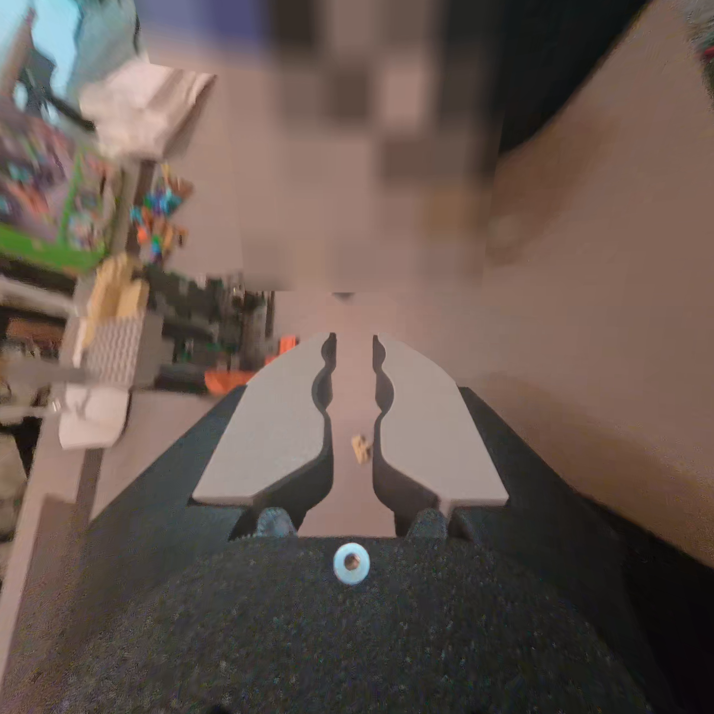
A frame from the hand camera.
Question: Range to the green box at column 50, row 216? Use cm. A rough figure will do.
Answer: Depth: 43 centimetres.

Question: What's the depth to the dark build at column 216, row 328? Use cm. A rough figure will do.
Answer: Estimated at 30 centimetres.

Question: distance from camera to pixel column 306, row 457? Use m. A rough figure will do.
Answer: The depth is 0.07 metres.

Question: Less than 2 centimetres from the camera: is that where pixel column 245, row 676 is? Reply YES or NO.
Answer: NO

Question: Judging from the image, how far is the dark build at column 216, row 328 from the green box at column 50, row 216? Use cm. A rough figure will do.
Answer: Looks like 36 centimetres.

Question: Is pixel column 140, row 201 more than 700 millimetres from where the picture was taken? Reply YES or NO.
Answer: NO

